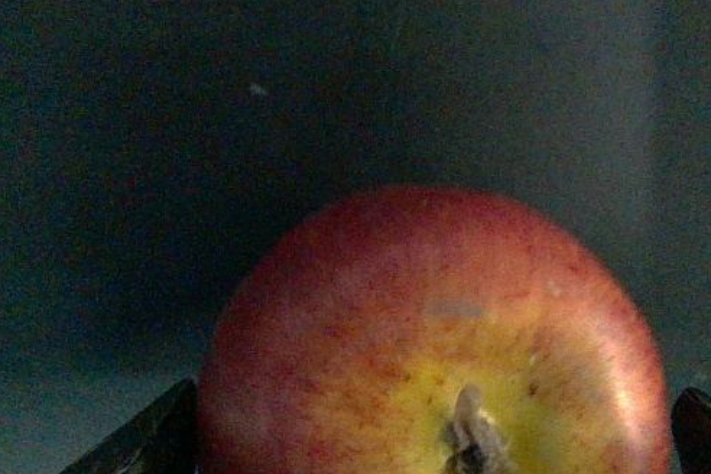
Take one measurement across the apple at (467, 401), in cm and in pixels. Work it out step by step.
True size ≈ 6.8 cm
Opposite edges: (200, 401), (666, 401)
Apparent size = 666 − 200 = 466 px
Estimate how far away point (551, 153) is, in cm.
14.2
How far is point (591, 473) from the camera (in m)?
0.07
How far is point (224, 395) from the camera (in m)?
0.08
